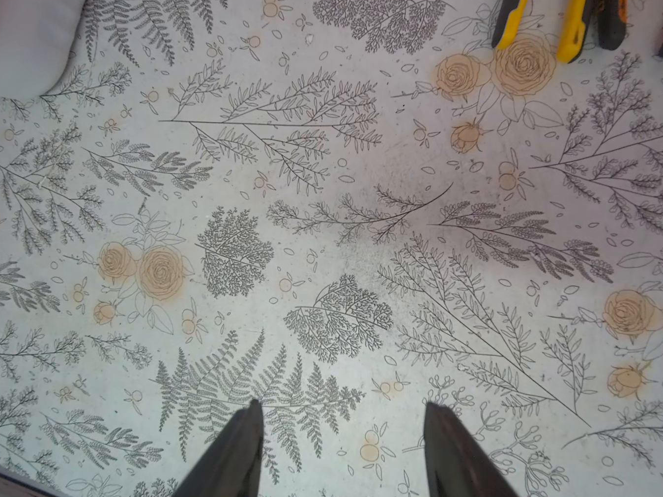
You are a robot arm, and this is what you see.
distance gripper fingertips→the white storage box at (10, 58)?

Roughly 12.0 in.

